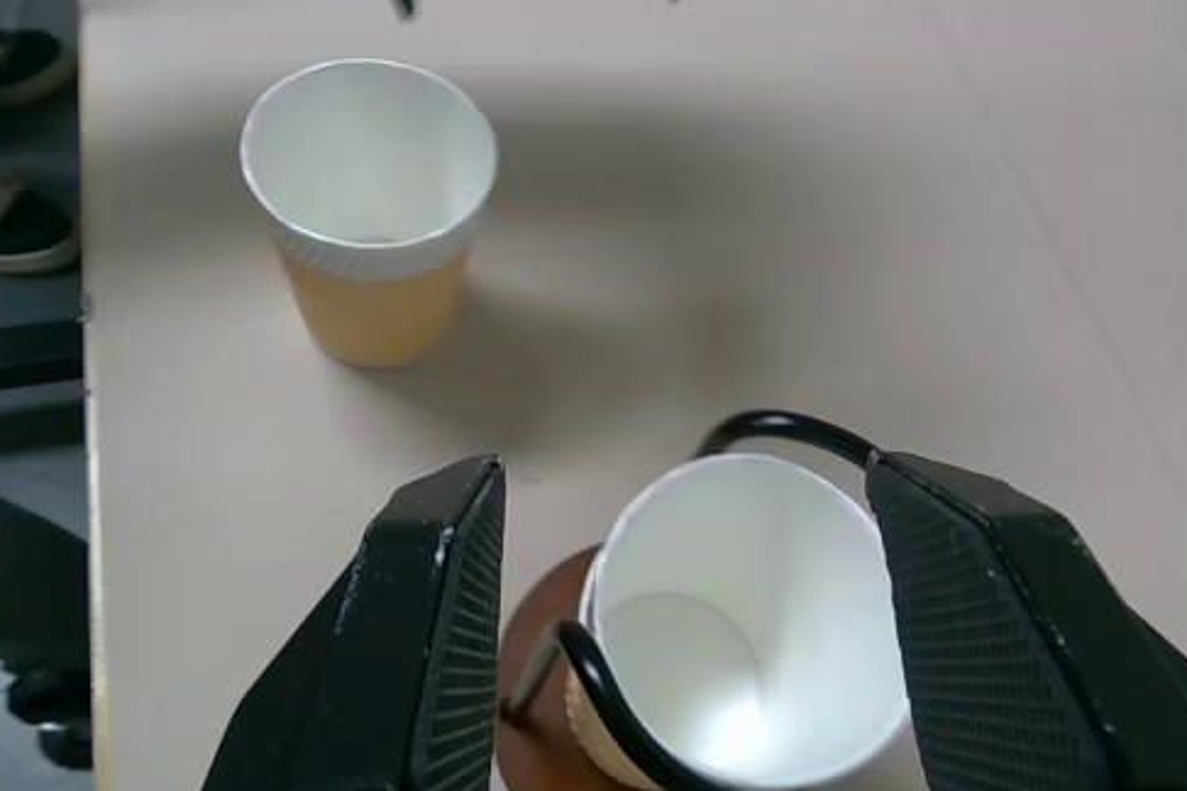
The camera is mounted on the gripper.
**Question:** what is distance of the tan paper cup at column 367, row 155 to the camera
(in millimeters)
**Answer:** 326 mm

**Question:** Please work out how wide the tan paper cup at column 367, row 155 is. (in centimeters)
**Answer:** 7.0 cm

